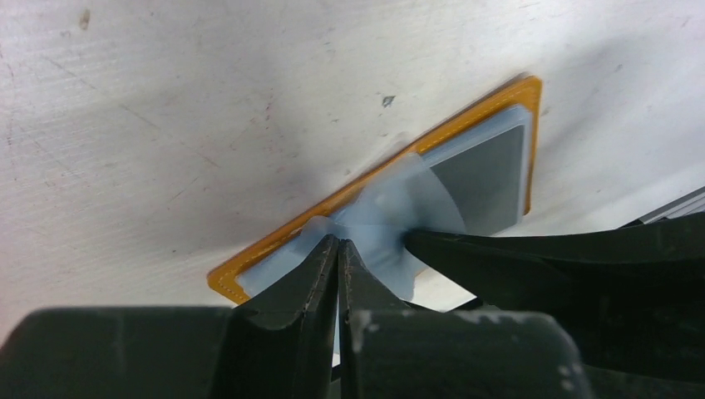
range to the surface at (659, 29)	6.6 inches.
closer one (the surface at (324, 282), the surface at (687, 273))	The surface at (324, 282).
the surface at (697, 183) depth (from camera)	15.4 inches.
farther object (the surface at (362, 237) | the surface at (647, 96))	The surface at (647, 96).
